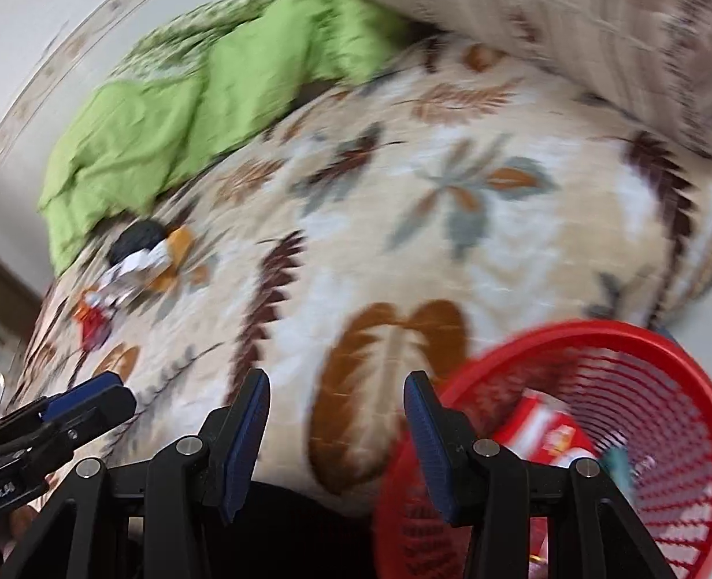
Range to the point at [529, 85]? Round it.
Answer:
Its depth is about 37 centimetres.
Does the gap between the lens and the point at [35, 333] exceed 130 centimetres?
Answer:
No.
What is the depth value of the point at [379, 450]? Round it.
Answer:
Maybe 22 centimetres.
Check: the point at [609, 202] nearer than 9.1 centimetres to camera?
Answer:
No.
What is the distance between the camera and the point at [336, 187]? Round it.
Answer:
40 centimetres from the camera.
